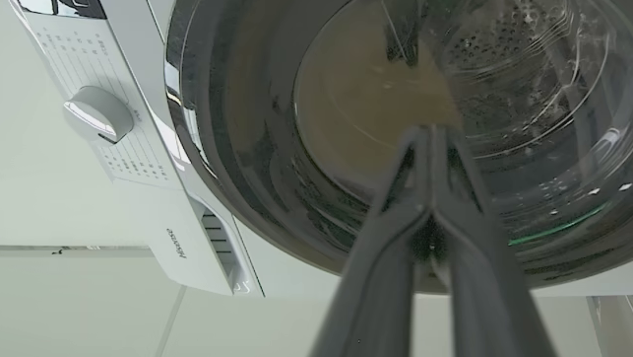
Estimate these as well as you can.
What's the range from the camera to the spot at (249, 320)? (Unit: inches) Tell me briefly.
Approximately 66.4 inches.
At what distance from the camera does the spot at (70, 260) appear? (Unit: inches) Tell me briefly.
Looks like 77.3 inches.
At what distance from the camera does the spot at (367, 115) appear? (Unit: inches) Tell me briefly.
18.2 inches.
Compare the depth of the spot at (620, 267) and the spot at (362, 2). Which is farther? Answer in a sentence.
The spot at (620, 267) is further away.
